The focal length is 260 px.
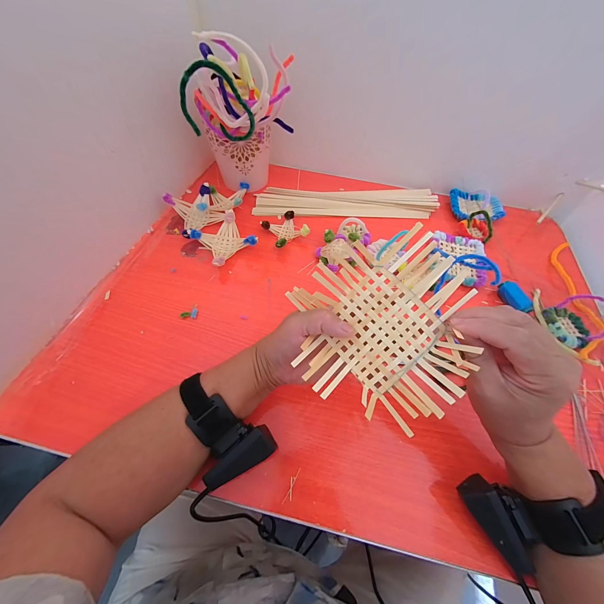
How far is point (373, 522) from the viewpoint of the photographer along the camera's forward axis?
0.260 m

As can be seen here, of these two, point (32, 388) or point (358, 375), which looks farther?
point (32, 388)

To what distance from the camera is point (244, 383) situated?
25.2 cm

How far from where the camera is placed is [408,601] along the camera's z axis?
1.243ft

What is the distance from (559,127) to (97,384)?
2.728 feet

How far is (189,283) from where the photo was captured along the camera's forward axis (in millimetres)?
402

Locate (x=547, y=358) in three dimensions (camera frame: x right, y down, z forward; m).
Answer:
(0.173, 0.040, 0.181)

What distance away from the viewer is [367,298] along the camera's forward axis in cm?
23.5

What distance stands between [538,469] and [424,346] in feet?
0.442

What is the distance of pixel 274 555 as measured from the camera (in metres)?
0.363

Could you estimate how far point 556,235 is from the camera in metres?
0.497

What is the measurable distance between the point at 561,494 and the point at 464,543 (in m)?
0.107

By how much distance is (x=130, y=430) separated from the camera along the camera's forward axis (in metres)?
0.226

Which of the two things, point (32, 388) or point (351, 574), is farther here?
point (351, 574)

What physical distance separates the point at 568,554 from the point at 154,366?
1.440ft

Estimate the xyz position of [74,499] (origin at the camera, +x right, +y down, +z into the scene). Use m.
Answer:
(-0.175, 0.152, 0.197)

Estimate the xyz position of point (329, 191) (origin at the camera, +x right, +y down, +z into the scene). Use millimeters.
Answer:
(58, -235, 543)

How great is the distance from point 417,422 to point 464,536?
0.105 metres

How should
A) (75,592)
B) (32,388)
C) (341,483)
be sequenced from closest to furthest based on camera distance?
(75,592) → (341,483) → (32,388)

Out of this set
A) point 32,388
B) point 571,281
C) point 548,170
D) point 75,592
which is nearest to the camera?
point 75,592

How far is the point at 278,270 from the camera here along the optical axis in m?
0.428

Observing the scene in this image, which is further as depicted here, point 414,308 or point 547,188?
point 547,188

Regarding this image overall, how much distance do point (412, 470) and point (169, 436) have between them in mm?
256
